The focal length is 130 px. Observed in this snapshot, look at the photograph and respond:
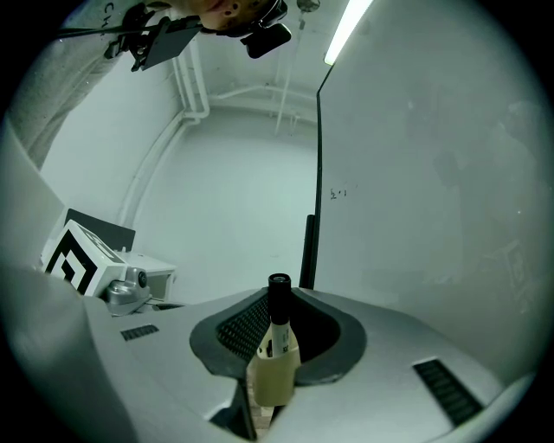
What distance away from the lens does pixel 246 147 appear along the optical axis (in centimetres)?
176.0

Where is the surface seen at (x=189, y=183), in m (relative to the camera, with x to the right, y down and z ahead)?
(-1.176, -0.489, 1.489)

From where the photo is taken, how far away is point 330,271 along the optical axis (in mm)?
188

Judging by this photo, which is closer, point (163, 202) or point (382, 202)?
point (382, 202)

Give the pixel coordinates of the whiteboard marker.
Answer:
[277,324]

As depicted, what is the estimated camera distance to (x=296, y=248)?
1.52m

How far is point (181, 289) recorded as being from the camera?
118.8cm

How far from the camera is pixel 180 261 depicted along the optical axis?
4.134ft

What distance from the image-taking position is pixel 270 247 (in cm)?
147.5

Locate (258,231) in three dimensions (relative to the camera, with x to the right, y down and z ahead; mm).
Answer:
(-236, 121, 1499)

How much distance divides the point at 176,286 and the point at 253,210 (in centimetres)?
129.2

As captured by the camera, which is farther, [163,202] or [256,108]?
[256,108]

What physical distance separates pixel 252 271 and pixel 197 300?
72.3 cm

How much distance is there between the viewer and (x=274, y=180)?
1698 mm

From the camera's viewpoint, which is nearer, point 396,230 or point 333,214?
point 396,230

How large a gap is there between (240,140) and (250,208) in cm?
113.2

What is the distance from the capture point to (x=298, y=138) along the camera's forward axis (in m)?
1.97

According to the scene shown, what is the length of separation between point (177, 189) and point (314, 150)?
211.5cm
